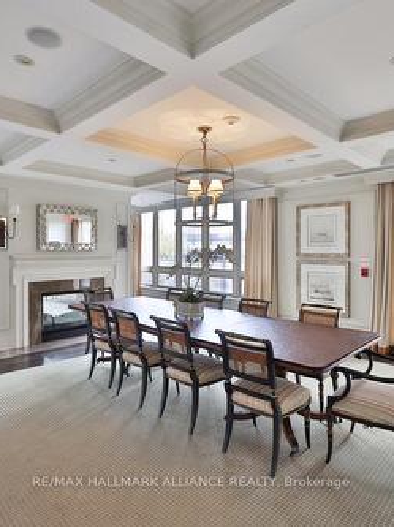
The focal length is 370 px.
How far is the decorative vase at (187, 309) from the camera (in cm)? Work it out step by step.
Opposite edges: (174, 309), (204, 311)
Physical size ≈ 29.5 cm
Apparent size = √((204 − 174)² + (311 − 309)²) = 30 px
Depth = focal length × physical size / apparent size = 370 × 29.5 / 30 = 363.8 cm
